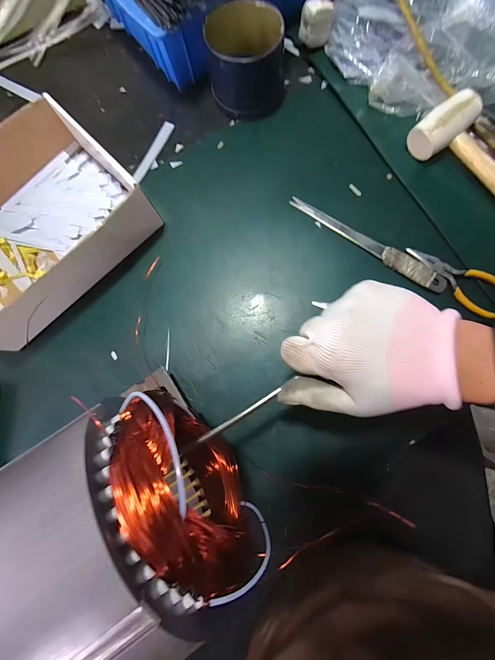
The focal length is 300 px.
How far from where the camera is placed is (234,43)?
0.388m

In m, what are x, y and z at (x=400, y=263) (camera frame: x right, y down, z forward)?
(0.183, -0.080, 0.347)

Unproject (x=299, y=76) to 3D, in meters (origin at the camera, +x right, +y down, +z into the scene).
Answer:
(0.076, -0.369, 0.414)

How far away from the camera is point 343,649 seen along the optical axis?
0.269 m

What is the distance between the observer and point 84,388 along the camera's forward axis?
0.370 meters

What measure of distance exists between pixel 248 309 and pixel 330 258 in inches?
4.71

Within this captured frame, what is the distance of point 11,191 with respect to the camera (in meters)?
0.409

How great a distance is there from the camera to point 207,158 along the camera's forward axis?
404mm

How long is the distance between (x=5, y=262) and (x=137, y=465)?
1.203ft

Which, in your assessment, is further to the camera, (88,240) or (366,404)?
(88,240)

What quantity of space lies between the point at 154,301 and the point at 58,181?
0.211m

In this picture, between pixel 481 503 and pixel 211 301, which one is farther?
pixel 481 503

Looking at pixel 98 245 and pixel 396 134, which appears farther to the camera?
pixel 396 134

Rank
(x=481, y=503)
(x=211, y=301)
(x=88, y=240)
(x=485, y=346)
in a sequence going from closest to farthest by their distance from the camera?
1. (x=485, y=346)
2. (x=88, y=240)
3. (x=211, y=301)
4. (x=481, y=503)

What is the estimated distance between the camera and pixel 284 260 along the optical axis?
375 mm

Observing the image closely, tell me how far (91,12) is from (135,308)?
19.04 inches

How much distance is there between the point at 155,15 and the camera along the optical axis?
34.4 centimetres

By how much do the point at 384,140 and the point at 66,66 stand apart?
0.487 meters

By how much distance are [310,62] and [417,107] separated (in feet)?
0.537

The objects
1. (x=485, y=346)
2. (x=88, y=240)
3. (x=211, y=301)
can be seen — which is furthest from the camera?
(x=211, y=301)

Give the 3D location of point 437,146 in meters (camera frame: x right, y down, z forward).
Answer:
(0.230, -0.222, 0.342)

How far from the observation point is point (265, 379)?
1.145 ft

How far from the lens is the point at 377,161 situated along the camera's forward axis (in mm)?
384
